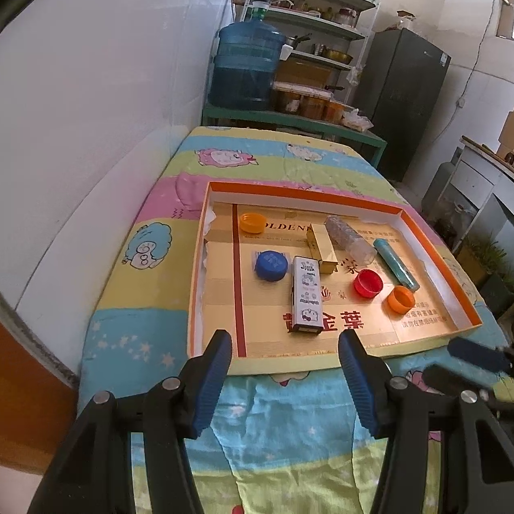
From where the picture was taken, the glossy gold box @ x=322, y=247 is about 25.5cm away.
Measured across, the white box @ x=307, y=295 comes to 2.6cm.
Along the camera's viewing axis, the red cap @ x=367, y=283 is 25.6cm out.
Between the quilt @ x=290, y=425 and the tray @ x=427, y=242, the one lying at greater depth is the tray.
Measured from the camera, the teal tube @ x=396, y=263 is 28.3cm away.
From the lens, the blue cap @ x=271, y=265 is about 22.8cm away.
